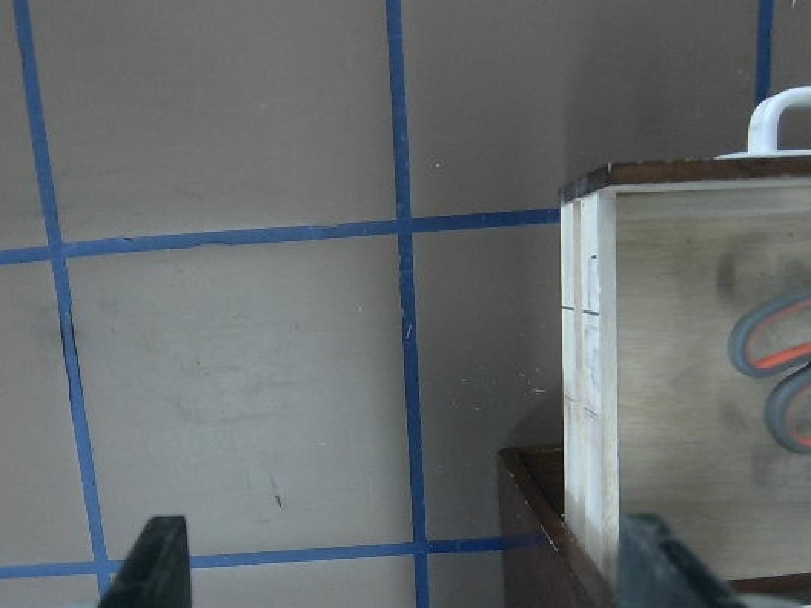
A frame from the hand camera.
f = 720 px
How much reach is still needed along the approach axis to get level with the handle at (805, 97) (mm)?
206 mm
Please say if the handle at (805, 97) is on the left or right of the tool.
right
